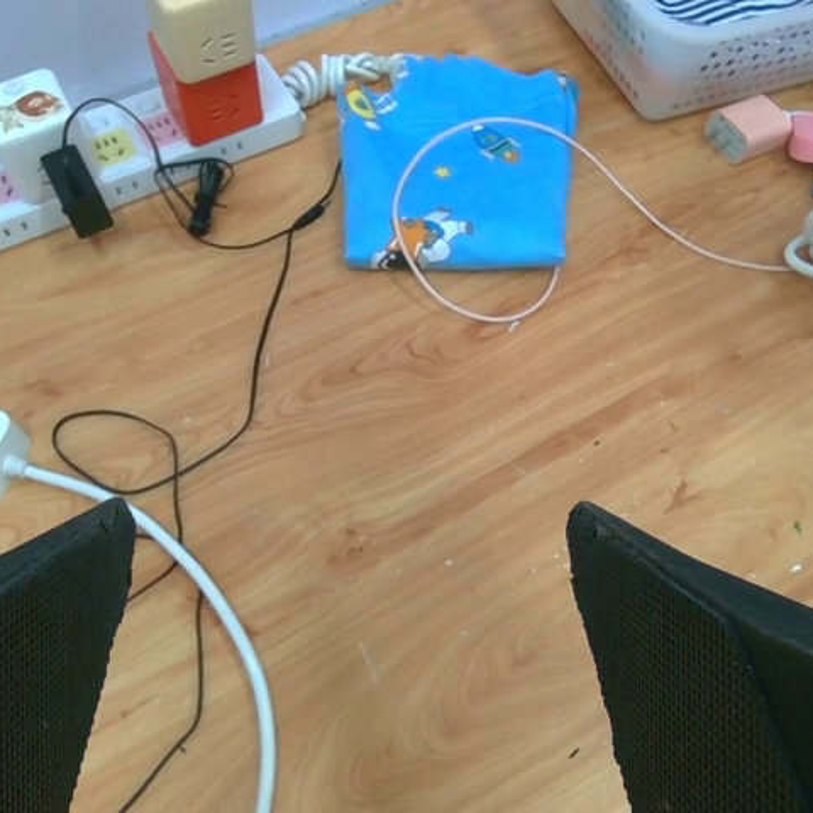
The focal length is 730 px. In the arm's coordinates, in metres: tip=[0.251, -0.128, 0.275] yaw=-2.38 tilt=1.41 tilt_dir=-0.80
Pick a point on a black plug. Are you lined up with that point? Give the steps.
Black plug: pixel (83, 204)
Where the gripper would land, going straight down: (368, 710)
Offset right in the picture ≈ -0.183 m
Offset up in the picture ≈ 0.292 m
Picture right, in the arm's axes = (cos(yaw), sin(yaw)) = (cos(-2.38), sin(-2.38)) = (-0.724, -0.690)
Picture up, in the arm's axes = (-sin(yaw), cos(yaw)) = (0.690, -0.724)
Move = offset right × picture right + offset up × picture up = -0.183 × (-0.724, -0.690) + 0.292 × (0.690, -0.724) = (0.334, -0.085) m
New position = tip + move = (0.251, -0.128) + (0.334, -0.085) = (0.585, -0.213) m
Distance to move = √(0.334² + (-0.085)²) = 0.345 m
Lined up (within 0.02 m)? 0.345 ≥ 0.02, so no
